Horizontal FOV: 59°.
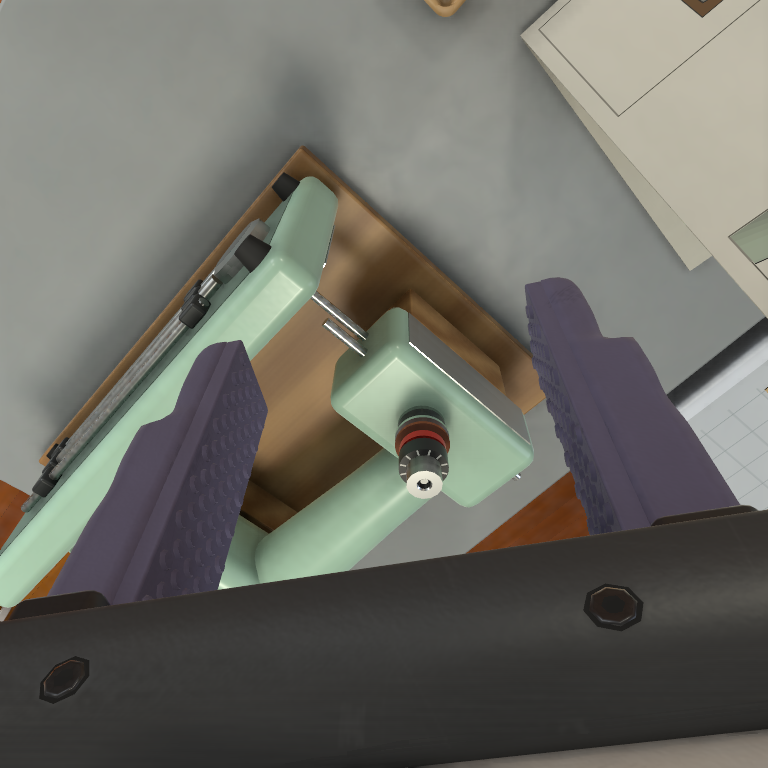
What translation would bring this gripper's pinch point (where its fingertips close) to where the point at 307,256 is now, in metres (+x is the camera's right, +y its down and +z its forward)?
(-0.037, -0.053, 0.168)

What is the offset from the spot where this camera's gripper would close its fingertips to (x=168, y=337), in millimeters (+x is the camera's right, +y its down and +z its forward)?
(-118, -18, 215)

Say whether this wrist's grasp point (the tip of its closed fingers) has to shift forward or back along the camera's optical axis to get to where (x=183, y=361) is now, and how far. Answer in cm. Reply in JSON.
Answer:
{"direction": "forward", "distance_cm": 18.1}

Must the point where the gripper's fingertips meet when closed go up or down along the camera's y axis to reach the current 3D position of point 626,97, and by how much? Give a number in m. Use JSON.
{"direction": "up", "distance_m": 0.132}

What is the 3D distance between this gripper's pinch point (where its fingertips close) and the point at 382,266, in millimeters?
308

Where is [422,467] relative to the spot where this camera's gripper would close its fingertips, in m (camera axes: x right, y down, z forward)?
(0.019, 0.051, 0.199)

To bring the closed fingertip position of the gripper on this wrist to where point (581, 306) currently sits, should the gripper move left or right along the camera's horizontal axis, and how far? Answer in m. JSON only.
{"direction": "right", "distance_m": 0.036}

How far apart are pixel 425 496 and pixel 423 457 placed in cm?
2.1

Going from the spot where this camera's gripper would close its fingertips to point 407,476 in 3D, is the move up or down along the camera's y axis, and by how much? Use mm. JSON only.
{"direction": "down", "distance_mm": 56}

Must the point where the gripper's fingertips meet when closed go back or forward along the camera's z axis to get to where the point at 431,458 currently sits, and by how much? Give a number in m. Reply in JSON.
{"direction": "forward", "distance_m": 0.207}

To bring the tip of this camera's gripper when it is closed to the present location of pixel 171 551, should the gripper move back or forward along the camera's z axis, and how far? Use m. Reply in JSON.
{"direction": "back", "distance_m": 0.051}

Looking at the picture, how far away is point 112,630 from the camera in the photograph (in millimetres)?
68

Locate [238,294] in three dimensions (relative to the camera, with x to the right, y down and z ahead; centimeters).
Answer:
(-6.8, -4.2, 31.5)

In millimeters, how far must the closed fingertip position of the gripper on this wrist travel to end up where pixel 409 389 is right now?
235

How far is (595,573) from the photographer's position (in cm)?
6.1

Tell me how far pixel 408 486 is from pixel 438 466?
1.9 cm

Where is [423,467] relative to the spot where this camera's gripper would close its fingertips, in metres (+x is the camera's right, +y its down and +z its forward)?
(0.019, 0.051, 0.199)

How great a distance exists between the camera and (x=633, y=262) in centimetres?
46.0

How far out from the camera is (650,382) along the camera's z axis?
0.104 meters

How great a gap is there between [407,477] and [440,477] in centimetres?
1.7
